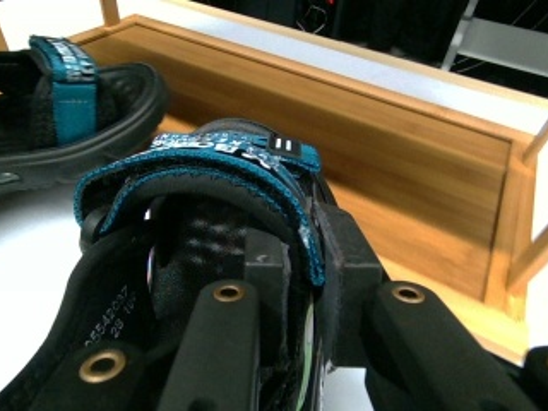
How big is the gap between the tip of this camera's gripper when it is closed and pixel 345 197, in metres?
0.148

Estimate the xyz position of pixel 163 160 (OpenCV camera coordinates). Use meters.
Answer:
(-0.028, -0.011, 0.093)

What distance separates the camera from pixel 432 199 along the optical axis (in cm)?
26.1

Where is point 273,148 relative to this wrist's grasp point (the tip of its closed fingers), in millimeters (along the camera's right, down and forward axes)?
(-4, -25, 6)

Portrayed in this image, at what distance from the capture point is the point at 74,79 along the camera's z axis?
18.4 cm

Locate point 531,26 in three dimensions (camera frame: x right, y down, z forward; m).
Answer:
(1.183, -0.824, 1.751)

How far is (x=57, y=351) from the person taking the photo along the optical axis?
6.9cm

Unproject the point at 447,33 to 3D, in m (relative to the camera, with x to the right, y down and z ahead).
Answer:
(0.948, -0.942, 2.064)

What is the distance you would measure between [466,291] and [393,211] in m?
0.066

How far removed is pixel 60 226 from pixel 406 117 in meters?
0.291

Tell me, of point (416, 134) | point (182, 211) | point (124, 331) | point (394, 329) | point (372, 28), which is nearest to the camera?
point (394, 329)

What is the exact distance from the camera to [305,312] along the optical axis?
89 mm

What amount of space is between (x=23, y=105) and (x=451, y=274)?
0.263 m

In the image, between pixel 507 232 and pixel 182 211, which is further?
pixel 507 232

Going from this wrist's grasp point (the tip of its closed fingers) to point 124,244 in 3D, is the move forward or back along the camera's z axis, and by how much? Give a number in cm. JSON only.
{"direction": "back", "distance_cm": 1.9}

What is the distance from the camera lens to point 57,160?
188 mm

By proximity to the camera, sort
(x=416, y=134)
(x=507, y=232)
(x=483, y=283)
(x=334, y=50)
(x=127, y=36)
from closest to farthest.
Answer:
(x=483, y=283)
(x=507, y=232)
(x=416, y=134)
(x=127, y=36)
(x=334, y=50)

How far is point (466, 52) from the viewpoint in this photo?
171.0 cm

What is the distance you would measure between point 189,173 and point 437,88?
0.418 metres

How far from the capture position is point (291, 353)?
0.286 feet

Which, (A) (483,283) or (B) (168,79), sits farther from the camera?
(B) (168,79)

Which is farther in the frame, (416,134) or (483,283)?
(416,134)

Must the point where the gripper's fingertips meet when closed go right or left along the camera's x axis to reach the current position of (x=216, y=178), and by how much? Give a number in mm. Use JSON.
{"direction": "left", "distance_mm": 18}

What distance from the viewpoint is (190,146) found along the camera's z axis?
0.308 ft

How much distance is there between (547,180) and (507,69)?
2072 mm

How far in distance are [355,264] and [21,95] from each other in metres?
0.225

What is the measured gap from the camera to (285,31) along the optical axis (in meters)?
0.533
